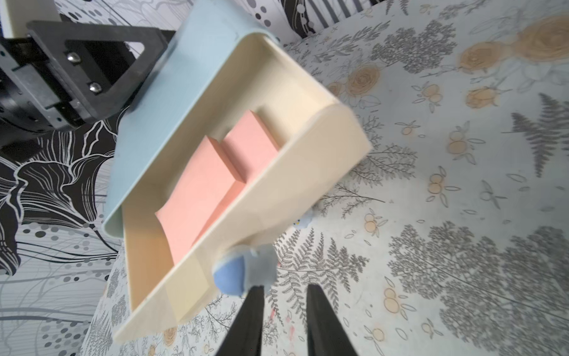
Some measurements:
- The blue knob at (x=229, y=277): more than 60 mm from the lens or not? Reply YES or NO.
- YES
- How long would a straight line from the blue knob at (x=229, y=277) to the spot at (x=198, y=180) be? Roughly is fine.
- Around 70 mm.
- Can you measure the spot at (x=221, y=277) to the spot at (x=173, y=64)? Roughly is fine.
- I get 146 mm.
- Find how much deeper the spot at (x=54, y=322) is than the spot at (x=258, y=261) in this image. Roughly is fine.
- Just about 422 mm.
